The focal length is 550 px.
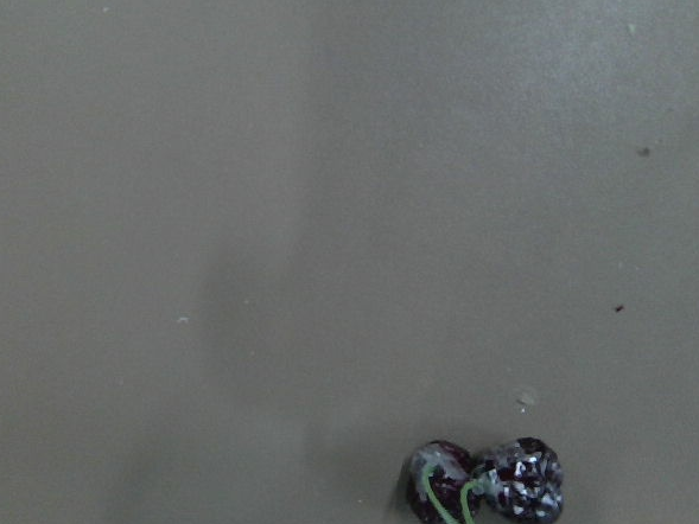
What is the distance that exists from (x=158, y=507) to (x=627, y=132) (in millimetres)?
214

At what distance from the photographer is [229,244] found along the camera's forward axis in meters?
0.20

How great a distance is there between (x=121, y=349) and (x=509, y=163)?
157 mm

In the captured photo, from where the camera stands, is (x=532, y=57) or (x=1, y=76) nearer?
(x=532, y=57)

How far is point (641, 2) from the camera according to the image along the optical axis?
7.41 inches

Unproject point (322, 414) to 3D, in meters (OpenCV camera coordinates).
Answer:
(-0.010, 0.054, 0.196)

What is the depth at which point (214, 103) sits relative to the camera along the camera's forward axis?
20.4 cm

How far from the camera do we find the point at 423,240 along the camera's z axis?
0.19 m

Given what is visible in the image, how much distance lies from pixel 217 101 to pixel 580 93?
130 millimetres

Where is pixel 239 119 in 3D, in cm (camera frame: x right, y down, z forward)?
(-4.1, -5.3, 20.3)

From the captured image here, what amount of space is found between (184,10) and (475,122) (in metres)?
0.12

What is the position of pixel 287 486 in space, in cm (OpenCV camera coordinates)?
(-2.2, 8.0, 19.7)

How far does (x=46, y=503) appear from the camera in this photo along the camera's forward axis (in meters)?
0.21

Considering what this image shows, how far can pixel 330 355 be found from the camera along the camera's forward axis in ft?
0.64

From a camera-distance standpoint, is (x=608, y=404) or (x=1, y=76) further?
(x=1, y=76)

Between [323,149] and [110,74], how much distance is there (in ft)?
0.29

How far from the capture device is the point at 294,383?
19.7cm

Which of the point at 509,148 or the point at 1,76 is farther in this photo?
the point at 1,76

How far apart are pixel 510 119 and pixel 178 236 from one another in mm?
127

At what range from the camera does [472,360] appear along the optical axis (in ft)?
0.63

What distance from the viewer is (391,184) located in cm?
19.6
